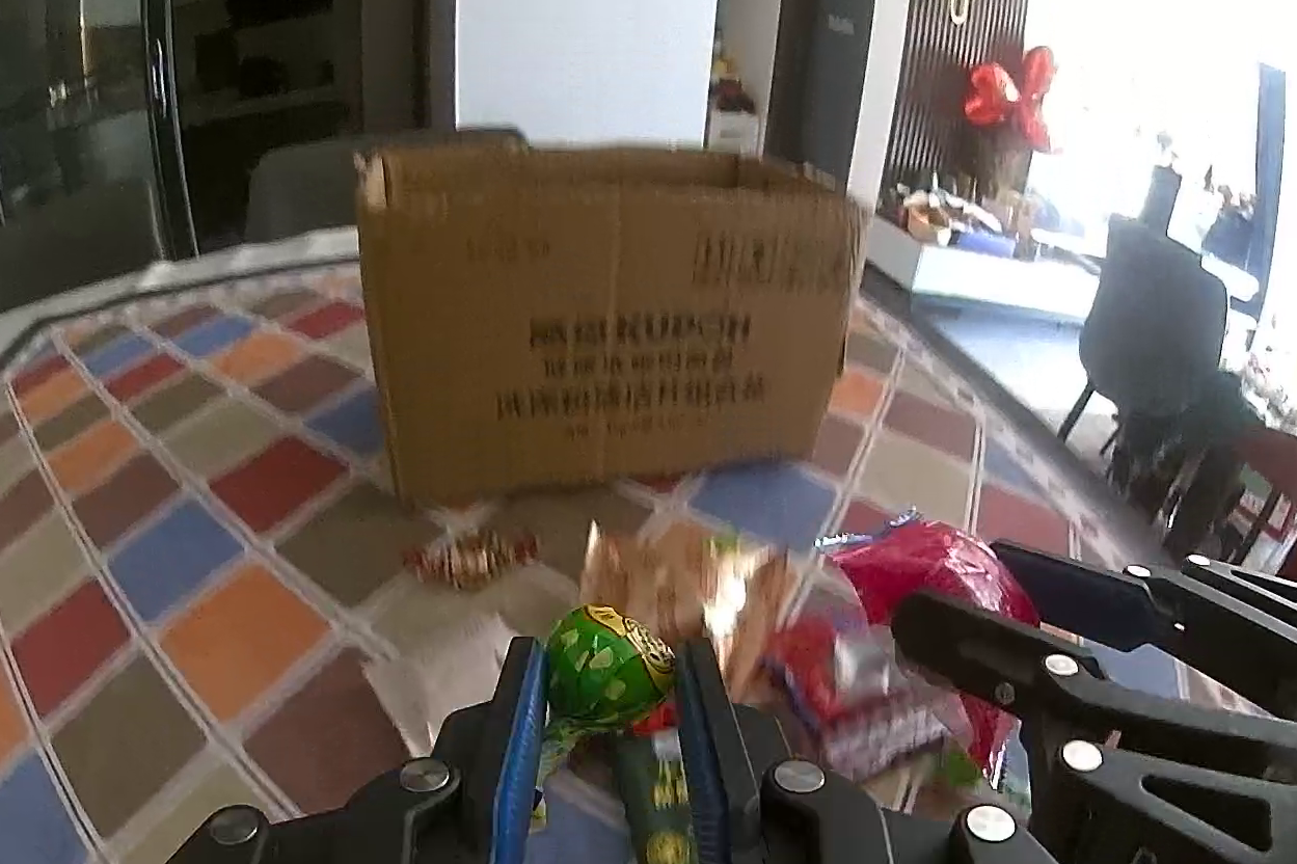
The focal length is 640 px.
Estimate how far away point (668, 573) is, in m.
0.236
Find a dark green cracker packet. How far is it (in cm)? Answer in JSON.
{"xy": [670, 839], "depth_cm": 18.4}
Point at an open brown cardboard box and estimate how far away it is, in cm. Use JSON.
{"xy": [605, 319], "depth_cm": 26.6}
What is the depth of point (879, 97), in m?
2.144
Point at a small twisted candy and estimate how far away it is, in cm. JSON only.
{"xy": [470, 558], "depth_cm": 27.1}
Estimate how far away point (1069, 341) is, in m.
2.503
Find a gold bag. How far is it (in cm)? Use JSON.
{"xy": [678, 577], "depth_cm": 23.4}
